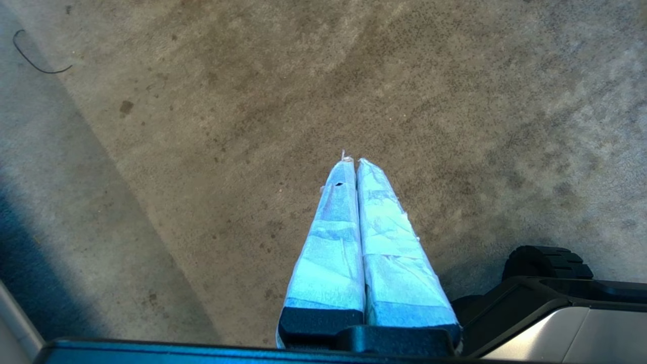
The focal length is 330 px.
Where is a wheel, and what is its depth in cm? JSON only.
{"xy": [551, 262], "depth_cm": 44.9}
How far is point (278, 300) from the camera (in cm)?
57.1
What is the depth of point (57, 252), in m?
0.567
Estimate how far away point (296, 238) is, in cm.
55.9
